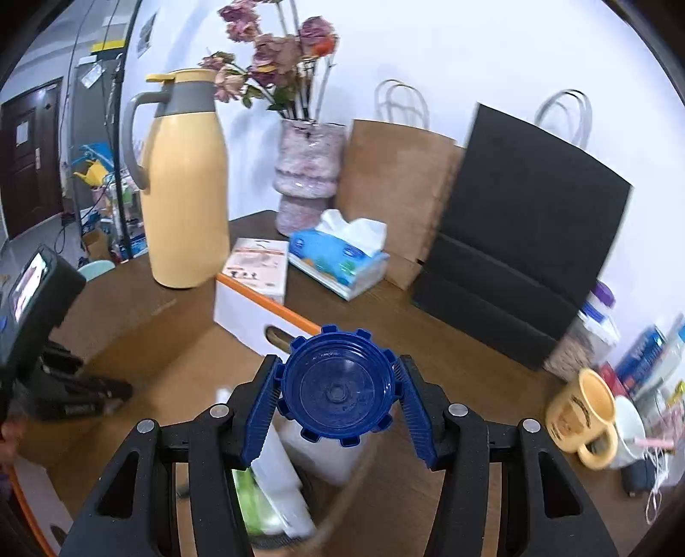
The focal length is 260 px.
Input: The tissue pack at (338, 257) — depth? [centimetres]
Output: about 37.9 centimeters
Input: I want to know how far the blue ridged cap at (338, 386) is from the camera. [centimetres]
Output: about 10.3 centimeters
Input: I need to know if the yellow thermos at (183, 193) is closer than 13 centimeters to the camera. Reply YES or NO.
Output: NO
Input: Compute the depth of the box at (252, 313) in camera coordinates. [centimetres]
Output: about 26.2 centimeters
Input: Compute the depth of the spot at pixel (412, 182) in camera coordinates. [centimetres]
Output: about 38.3 centimeters
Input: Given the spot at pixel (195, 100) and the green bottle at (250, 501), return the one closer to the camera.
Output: the green bottle at (250, 501)
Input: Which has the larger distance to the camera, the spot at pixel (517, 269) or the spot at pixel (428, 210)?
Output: the spot at pixel (428, 210)
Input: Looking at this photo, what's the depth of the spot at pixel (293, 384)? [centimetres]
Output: about 10.3 centimeters
